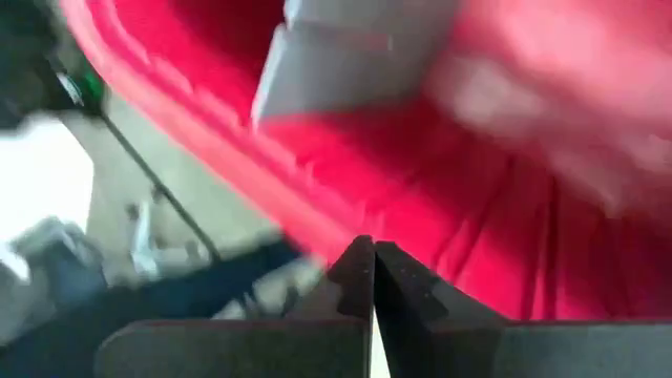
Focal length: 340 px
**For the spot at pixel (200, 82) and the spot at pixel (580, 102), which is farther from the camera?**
I'd go with the spot at pixel (580, 102).

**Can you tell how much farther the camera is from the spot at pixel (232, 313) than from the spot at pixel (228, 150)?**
The gap is 732 mm.

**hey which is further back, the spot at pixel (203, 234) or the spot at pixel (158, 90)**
I'd go with the spot at pixel (203, 234).

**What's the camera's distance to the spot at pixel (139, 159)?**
I'd estimate 1878 mm.

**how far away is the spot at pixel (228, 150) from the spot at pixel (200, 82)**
roughly 35 mm

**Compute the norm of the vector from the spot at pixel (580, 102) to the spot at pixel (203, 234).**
~1805 mm

